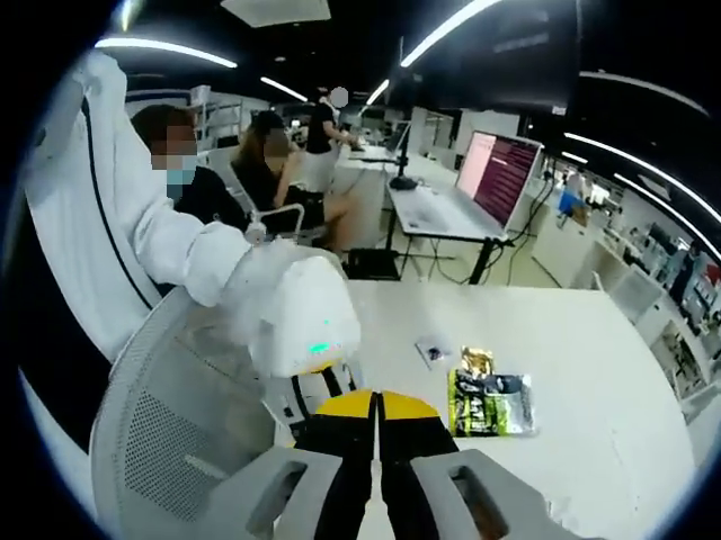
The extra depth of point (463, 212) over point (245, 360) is 12 inches.
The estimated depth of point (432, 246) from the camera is 86 inches.
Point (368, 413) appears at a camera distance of 3 inches.
